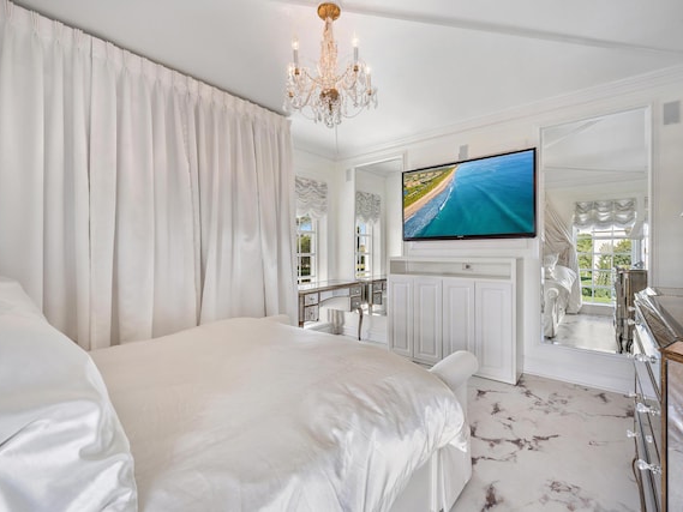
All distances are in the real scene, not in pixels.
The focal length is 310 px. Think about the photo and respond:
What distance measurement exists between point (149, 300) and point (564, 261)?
3.42 metres

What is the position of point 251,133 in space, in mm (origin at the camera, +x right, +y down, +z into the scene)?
(-821, -1122, 2878)

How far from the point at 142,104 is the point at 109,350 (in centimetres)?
172

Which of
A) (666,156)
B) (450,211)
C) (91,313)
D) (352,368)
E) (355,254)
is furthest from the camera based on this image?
(355,254)

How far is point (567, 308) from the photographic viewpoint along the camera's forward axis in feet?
9.19

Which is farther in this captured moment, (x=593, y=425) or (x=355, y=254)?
(x=355, y=254)

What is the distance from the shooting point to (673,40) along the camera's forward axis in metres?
2.00

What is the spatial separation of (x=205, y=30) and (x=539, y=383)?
373cm

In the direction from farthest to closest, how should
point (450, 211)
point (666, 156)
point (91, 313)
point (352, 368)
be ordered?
point (450, 211) → point (666, 156) → point (91, 313) → point (352, 368)

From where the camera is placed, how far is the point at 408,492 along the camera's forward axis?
1.08m

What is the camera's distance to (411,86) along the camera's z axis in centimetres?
263

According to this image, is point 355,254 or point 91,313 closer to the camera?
point 91,313

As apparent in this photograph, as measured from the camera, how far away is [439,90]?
105 inches

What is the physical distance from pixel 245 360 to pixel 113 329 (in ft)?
4.56

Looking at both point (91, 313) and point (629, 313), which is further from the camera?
point (629, 313)

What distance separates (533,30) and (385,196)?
294 cm

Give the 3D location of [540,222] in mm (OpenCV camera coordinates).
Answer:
(1869, -317, 2900)

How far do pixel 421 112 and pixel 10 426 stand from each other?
3.39m

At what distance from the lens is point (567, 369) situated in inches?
108

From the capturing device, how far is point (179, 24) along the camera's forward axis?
1971mm

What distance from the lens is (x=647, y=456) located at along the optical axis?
1146mm

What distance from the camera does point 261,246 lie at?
292 cm

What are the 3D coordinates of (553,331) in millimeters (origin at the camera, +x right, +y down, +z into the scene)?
(1949, 691, 2835)
